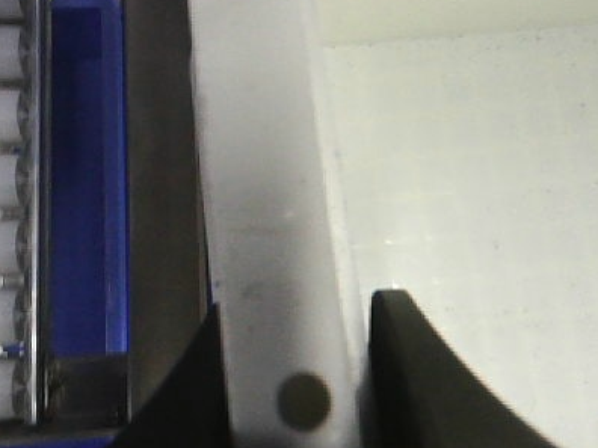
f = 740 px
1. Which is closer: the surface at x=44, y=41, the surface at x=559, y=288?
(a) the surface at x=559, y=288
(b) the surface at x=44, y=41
a
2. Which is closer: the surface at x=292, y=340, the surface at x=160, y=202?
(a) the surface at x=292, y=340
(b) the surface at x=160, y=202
a
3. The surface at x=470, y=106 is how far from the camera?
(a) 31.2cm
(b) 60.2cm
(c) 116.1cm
a
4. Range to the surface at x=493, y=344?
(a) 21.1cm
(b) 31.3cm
b
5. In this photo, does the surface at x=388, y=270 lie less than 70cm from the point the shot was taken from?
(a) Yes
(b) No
a
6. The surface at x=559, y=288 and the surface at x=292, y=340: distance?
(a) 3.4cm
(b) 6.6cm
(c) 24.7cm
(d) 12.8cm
c
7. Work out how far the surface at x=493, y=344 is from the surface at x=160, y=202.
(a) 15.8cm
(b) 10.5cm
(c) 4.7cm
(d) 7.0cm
a
